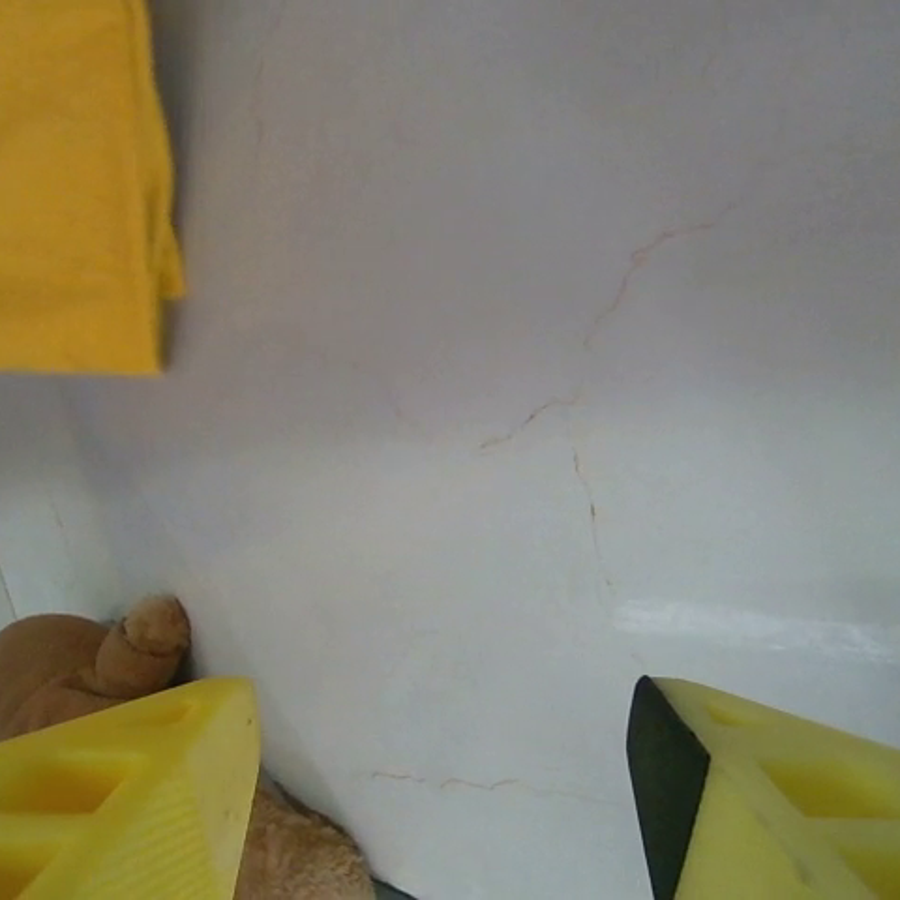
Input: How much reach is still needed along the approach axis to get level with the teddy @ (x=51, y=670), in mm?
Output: That'd be 264mm.
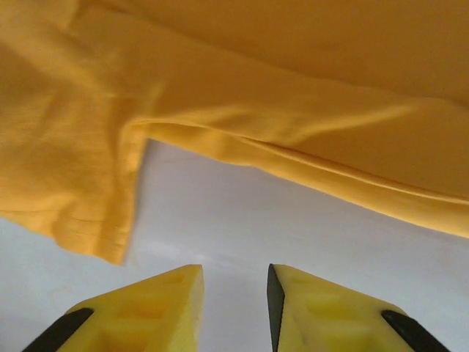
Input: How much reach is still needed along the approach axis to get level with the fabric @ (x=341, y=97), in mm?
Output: That'd be 47mm.
